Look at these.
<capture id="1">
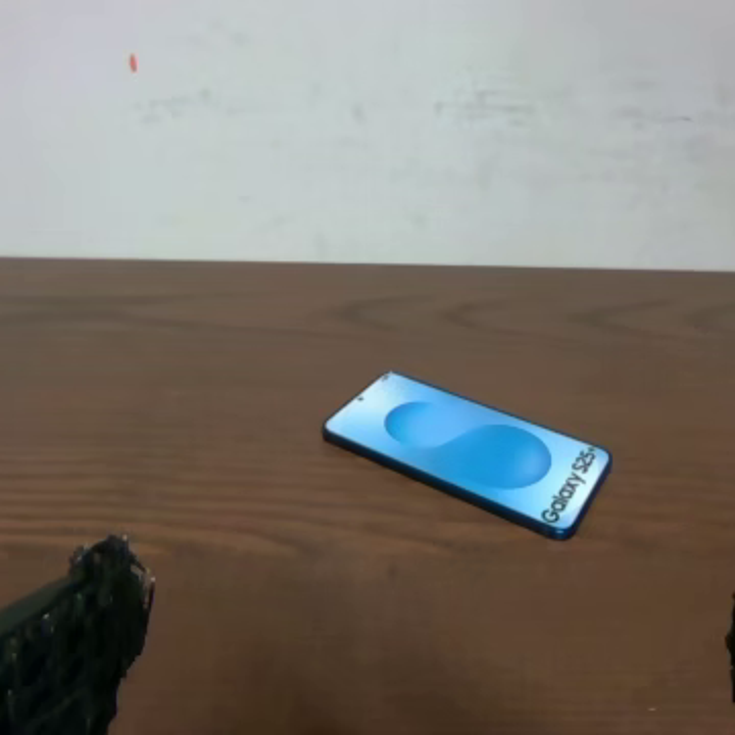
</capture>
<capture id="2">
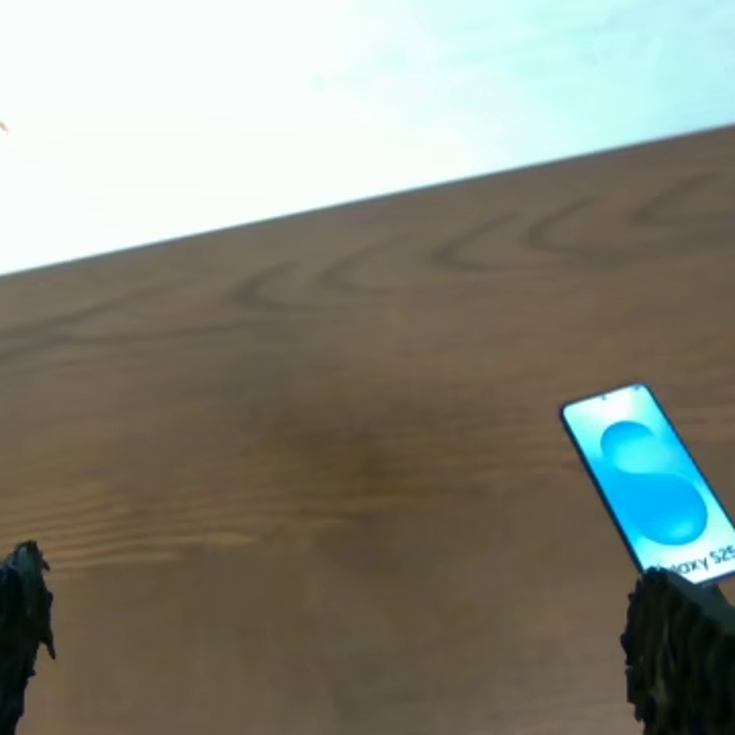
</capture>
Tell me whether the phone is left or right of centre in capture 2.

Right.

